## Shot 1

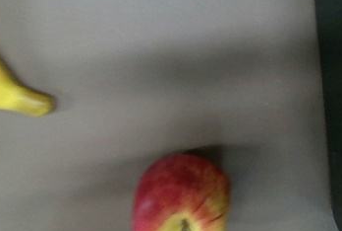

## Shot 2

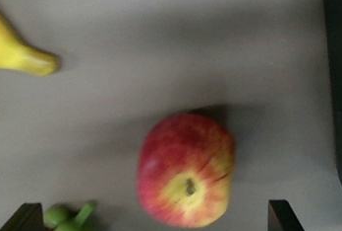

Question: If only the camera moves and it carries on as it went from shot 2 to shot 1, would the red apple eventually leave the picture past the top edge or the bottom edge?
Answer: the bottom edge

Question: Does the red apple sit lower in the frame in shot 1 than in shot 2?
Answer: yes

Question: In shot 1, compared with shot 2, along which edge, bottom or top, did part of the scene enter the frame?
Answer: top

